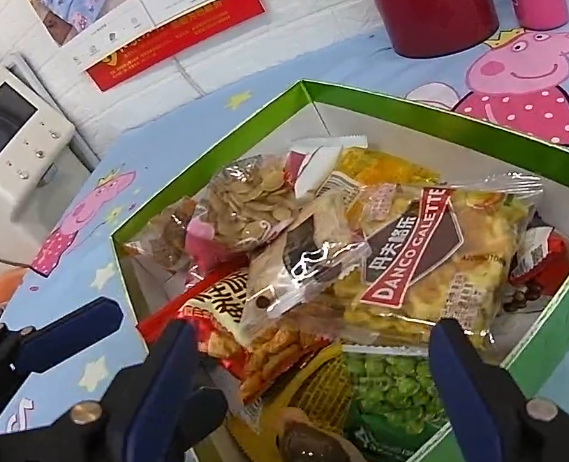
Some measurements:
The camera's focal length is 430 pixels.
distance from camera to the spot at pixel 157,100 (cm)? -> About 66.5 centimetres.
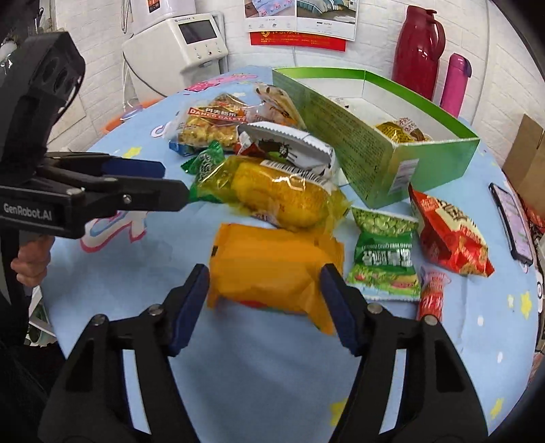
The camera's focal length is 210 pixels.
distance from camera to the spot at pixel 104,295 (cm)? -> About 12.9 centimetres.
